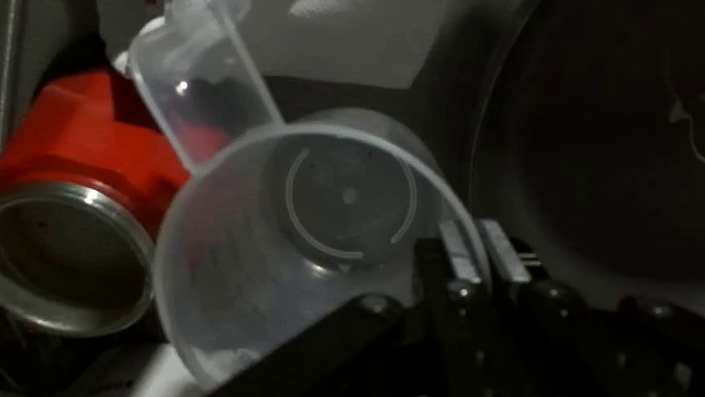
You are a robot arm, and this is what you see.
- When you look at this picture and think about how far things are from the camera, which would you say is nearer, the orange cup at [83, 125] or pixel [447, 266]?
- pixel [447, 266]
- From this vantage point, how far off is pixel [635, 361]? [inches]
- approx. 3.9 inches
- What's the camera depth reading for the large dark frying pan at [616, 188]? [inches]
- approx. 13.2 inches
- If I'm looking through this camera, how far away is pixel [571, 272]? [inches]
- approx. 14.1 inches
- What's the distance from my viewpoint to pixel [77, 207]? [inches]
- approx. 8.6 inches
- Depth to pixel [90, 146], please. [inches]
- approx. 9.0 inches
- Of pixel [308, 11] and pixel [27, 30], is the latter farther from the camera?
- yes
